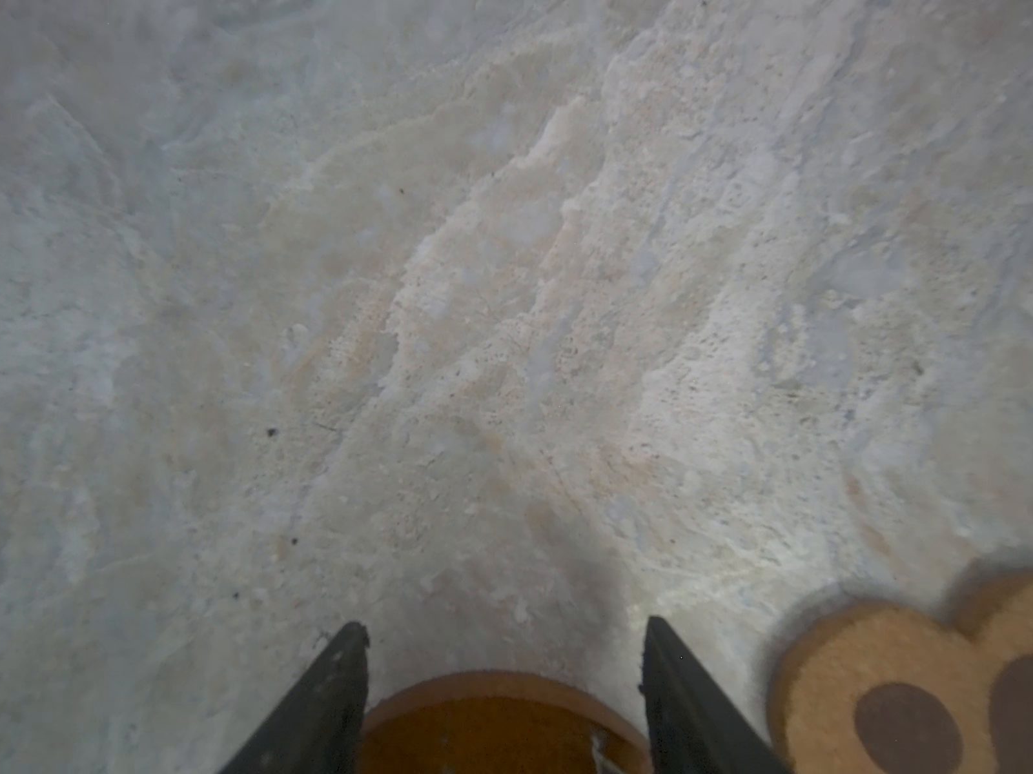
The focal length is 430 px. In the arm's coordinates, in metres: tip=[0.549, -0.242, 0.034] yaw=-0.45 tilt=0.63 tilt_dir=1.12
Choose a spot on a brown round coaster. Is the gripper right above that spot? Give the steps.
Brown round coaster: at (491, 725)
Going straight down, the gripper lands at: (498, 625)
Gap right in the picture ≈ -0.001 m
Gap up in the picture ≈ -0.016 m
Picture right, in the arm's axes = (cos(yaw), sin(yaw)) = (cos(-0.45), sin(-0.45)) = (0.900, -0.435)
Picture up, in the arm's axes = (-sin(yaw), cos(yaw)) = (0.435, 0.900)
Move = gap right · picture right + gap up · picture up = -0.001 · (0.900, -0.435) + (-0.016) · (0.435, 0.900) = (-0.008, -0.014) m
New position = tip + move = (0.549, -0.242) + (-0.008, -0.014) = (0.541, -0.256) m
Distance to move = √((-0.008)² + (-0.014)²) = 0.016 m
Lined up (within 0.02 m)? 0.016 < 0.02, so yes
